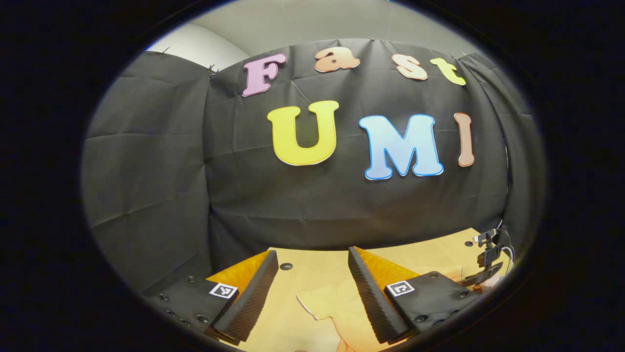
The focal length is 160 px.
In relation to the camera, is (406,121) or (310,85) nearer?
(406,121)

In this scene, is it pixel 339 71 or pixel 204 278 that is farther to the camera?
pixel 339 71

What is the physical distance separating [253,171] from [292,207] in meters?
0.32

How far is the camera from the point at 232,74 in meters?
1.05

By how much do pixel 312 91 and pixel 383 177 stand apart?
0.73m

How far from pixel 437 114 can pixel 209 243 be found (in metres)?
1.71

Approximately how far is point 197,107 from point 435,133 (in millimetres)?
1743

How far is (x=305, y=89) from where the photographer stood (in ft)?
2.84

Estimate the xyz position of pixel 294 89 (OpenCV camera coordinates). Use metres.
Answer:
(-0.122, -0.677, 0.884)

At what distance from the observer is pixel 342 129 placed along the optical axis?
0.75 metres

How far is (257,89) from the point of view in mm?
981

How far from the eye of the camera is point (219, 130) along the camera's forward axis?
37.92 inches

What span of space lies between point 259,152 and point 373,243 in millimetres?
824

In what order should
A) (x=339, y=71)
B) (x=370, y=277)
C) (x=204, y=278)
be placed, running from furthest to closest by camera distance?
1. (x=339, y=71)
2. (x=204, y=278)
3. (x=370, y=277)

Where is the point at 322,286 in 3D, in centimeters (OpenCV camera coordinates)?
(4.0, 46.2, 45.4)

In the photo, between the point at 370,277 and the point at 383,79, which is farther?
the point at 383,79

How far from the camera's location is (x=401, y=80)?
706mm

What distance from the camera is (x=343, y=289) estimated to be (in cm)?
42.8

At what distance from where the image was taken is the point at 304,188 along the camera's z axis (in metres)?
0.76

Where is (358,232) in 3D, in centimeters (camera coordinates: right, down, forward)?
(22.7, 30.1, 70.2)

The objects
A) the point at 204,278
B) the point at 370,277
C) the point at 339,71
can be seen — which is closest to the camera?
the point at 370,277

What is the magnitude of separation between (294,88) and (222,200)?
0.95 metres

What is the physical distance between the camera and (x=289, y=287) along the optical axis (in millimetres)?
450
